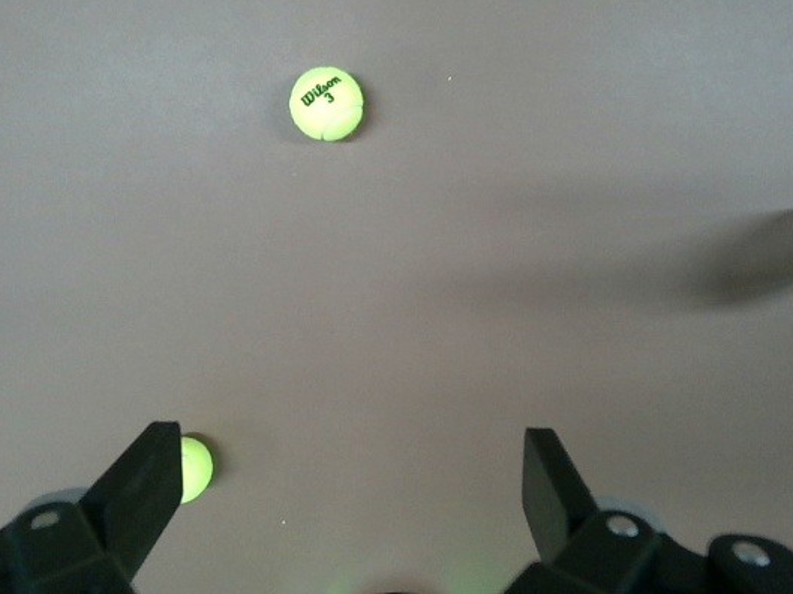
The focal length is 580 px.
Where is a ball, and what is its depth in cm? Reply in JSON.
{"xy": [327, 102], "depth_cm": 52.4}
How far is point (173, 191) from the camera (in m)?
0.600
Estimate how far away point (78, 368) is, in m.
0.638
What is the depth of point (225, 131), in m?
0.589
